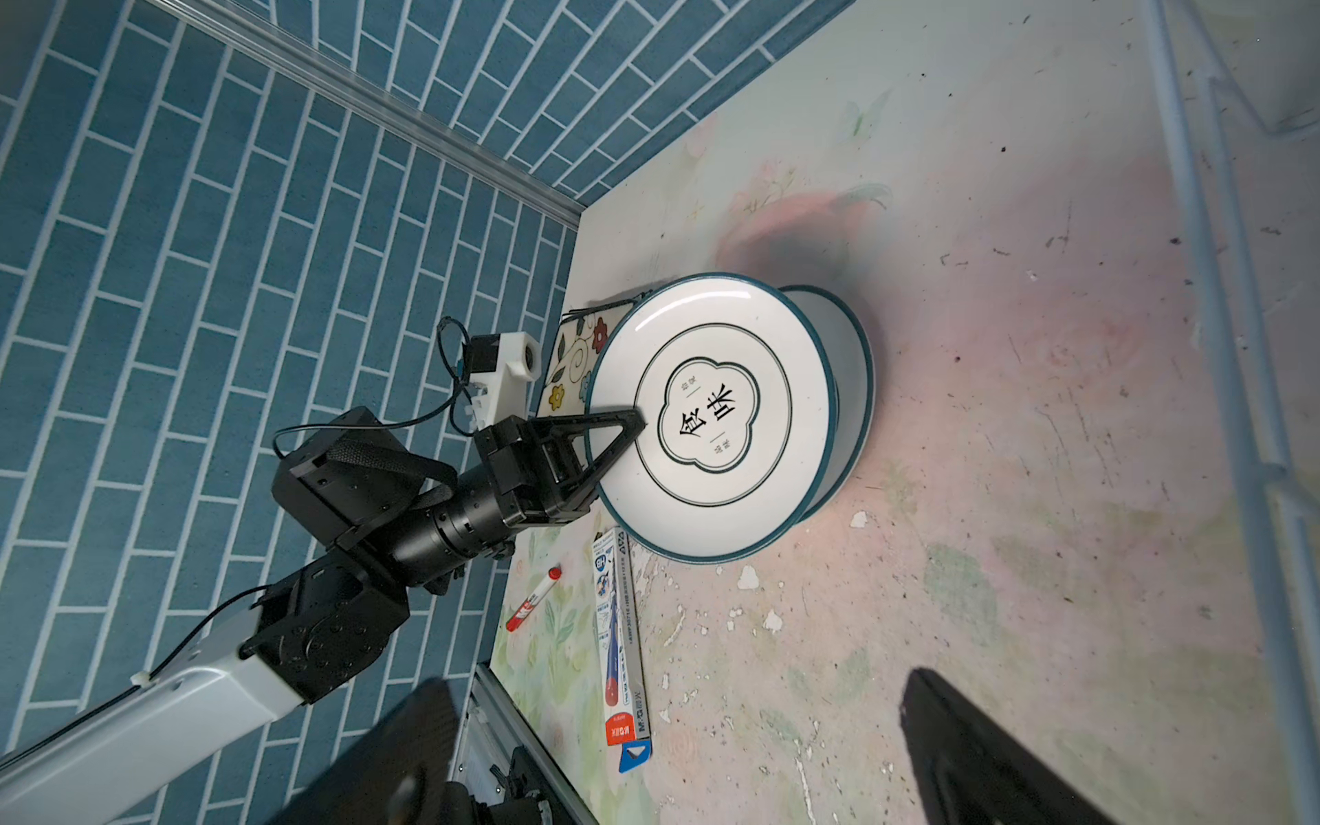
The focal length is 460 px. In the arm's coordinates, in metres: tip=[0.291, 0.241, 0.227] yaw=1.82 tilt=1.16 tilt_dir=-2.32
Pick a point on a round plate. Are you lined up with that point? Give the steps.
Round plate: pixel (712, 356)
Spot straight below the gripper: (1026, 669)
Error right in the image ≈ -0.104 m
Error up in the image ≈ 0.175 m
Image right, in the arm's axes = (cos(yaw), sin(yaw)) = (cos(1.82), sin(1.82)) = (-0.247, 0.969)
Image up, in the arm's axes = (-sin(yaw), cos(yaw)) = (-0.969, -0.247)
Move = error right × image right + error up × image up = -0.104 × (-0.247, 0.969) + 0.175 × (-0.969, -0.247) = (-0.144, -0.144) m
Goal = tip + move = (0.291, 0.241) + (-0.144, -0.144) = (0.147, 0.097) m
Distance to move = √((-0.144)² + (-0.144)²) = 0.204 m
Lined up (within 0.02 m)? 0.204 ≥ 0.02, so no
